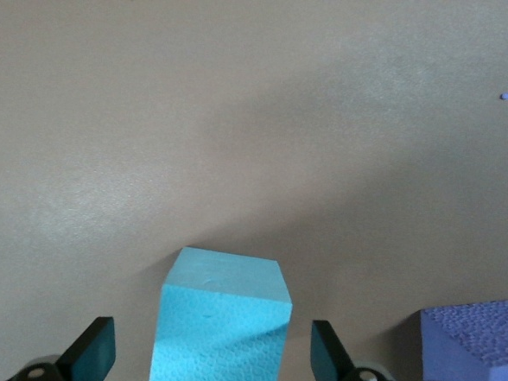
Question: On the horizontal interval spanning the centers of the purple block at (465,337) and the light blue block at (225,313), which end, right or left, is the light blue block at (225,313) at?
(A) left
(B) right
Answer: A

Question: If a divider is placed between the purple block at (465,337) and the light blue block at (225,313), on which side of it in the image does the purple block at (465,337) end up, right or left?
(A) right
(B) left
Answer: A

